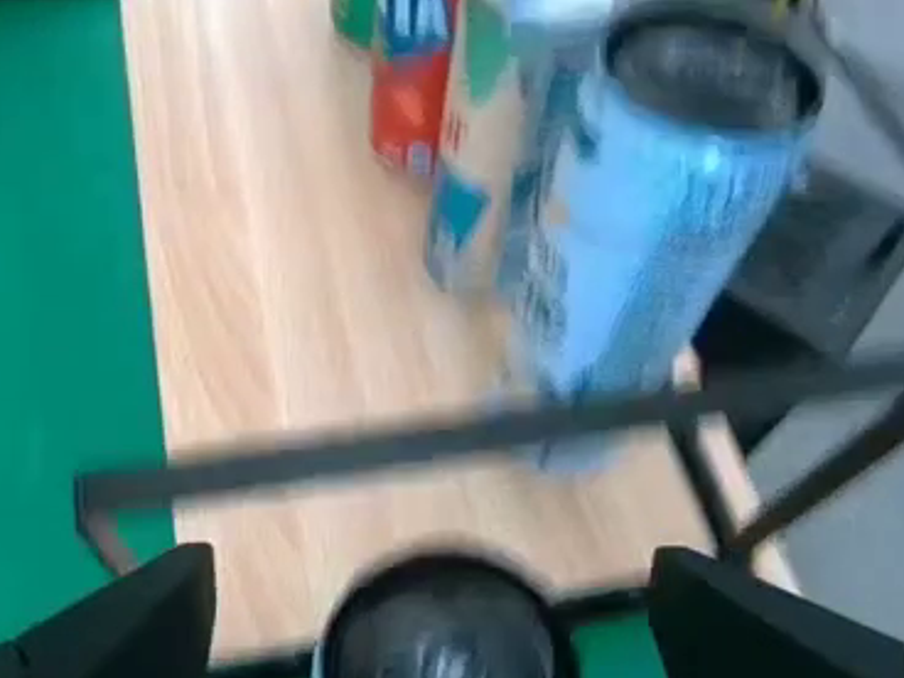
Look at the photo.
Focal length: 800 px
Input: To get the tool pointing straight at the dark lid @ <448, 662>, which way do I go and by how much (metres)? Format: JSON Use signs: + is right and down.
Output: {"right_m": 0.007, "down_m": 0.041}
Input: How far are you from the red can? Measure from the fingertips. [metres] Format: JSON
Output: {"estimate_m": 0.271}
Input: how far do the fingers have to go forward to get to the dark lid @ <448, 662>
[metres] Format: JSON
Output: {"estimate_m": 0.039}
